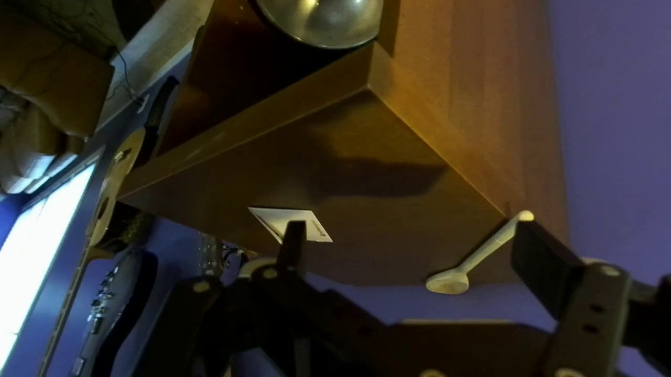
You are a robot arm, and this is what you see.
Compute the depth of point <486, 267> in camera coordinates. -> about 44.9 cm
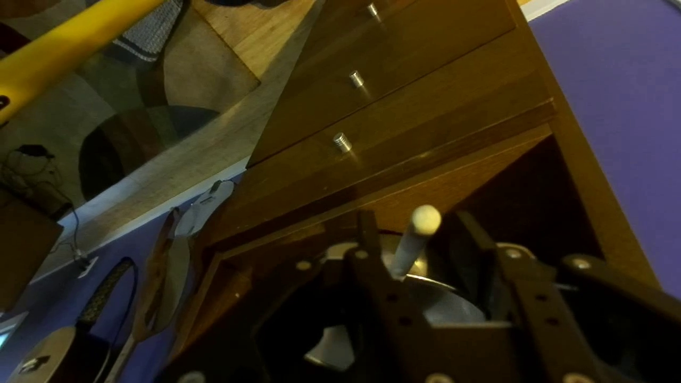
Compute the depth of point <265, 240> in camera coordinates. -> about 39.2 cm
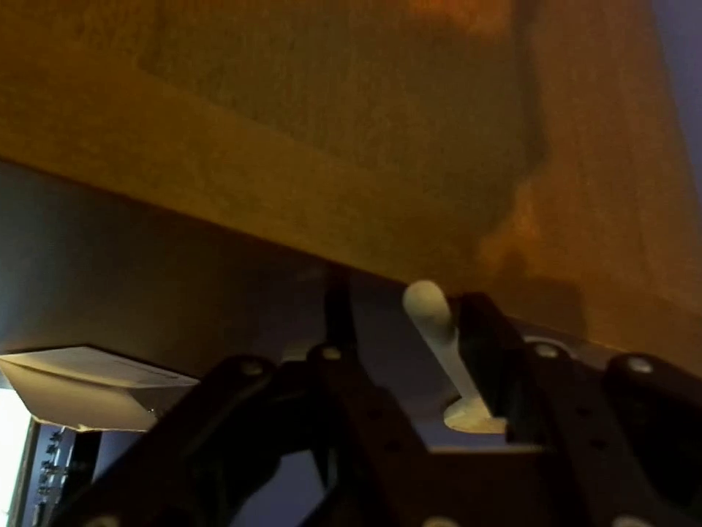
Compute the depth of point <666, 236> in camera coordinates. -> about 28.9 cm
